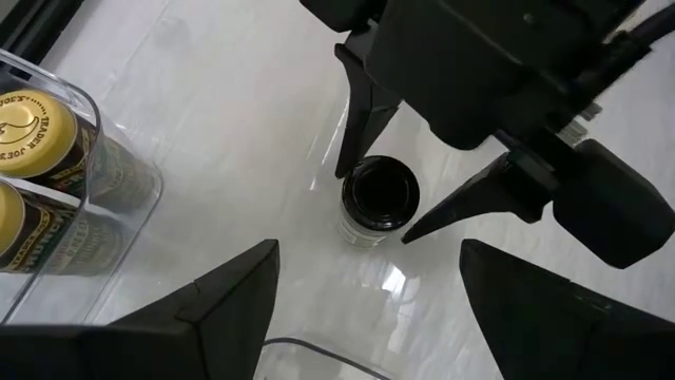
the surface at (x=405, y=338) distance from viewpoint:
10.7 in
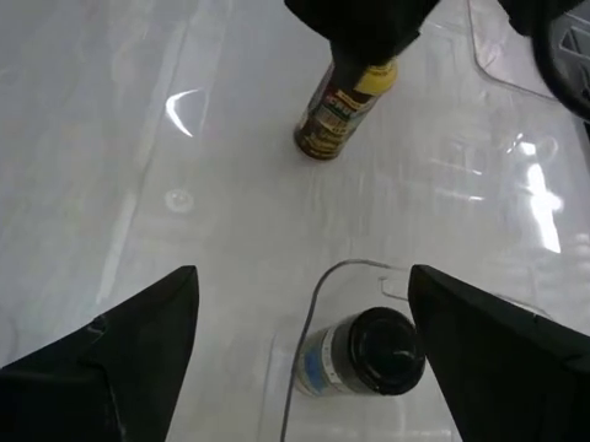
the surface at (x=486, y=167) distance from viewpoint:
17.8 in
